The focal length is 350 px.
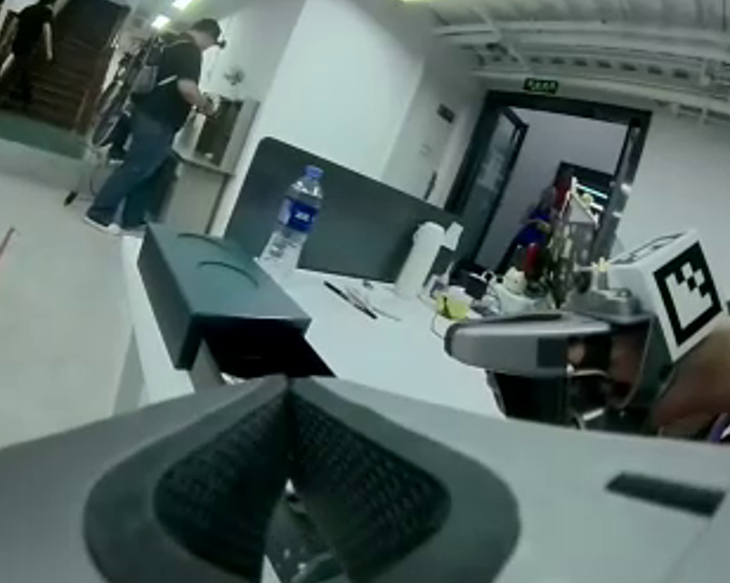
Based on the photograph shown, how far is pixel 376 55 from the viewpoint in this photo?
277.0cm

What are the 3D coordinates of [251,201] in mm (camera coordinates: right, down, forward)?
(-207, -163, 618)

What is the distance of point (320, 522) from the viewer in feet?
0.343

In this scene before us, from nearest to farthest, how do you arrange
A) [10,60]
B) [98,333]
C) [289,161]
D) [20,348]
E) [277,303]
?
[277,303], [289,161], [20,348], [98,333], [10,60]

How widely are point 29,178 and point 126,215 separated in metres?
1.046

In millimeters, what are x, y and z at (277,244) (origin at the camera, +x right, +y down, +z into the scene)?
(-151, -80, 605)

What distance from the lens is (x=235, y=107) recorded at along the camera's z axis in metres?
2.421

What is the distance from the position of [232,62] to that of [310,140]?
125.5cm

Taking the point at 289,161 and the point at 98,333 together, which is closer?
the point at 289,161

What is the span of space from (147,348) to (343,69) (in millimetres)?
2998

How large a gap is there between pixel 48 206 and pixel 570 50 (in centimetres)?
469.2

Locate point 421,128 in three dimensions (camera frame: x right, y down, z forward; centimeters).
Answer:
(64.5, -167.5, 351.3)

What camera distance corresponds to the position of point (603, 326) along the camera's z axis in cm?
22.0

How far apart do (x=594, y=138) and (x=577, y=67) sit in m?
0.728

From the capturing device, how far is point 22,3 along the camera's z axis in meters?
2.007

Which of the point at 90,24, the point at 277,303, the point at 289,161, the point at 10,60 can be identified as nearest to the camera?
the point at 277,303

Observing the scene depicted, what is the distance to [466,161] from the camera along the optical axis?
404.7 cm

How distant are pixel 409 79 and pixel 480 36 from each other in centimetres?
80.6

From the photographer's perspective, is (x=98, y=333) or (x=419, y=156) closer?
(x=98, y=333)

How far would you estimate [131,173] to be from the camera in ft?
6.729

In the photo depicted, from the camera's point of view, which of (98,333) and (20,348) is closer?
(20,348)

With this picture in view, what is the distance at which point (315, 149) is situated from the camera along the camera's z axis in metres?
2.834

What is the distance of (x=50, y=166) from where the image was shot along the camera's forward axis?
2169 mm
